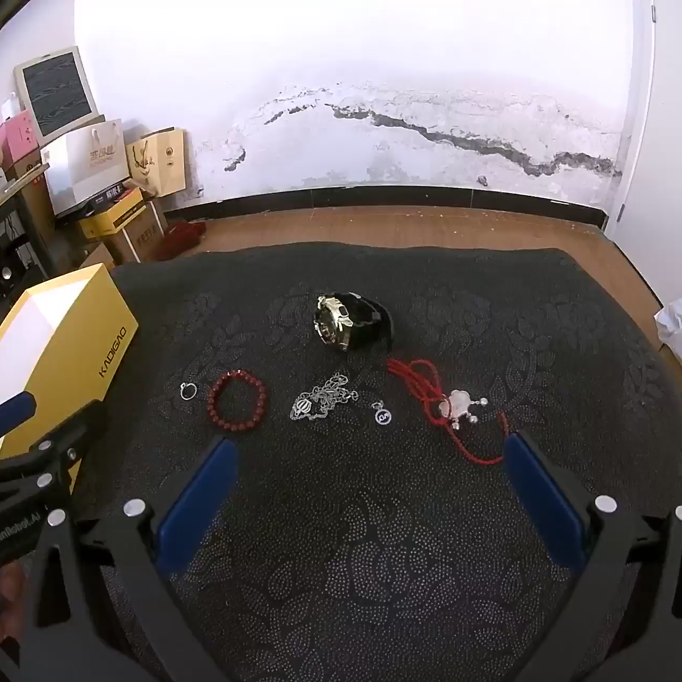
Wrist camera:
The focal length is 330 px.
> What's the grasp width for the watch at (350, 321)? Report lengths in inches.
3.0 in wide.
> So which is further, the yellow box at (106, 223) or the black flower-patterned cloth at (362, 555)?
The farther one is the yellow box.
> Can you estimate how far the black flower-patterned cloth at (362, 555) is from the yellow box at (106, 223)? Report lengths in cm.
I'd say 151.8 cm.
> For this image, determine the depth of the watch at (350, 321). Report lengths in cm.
Approximately 29.4 cm.
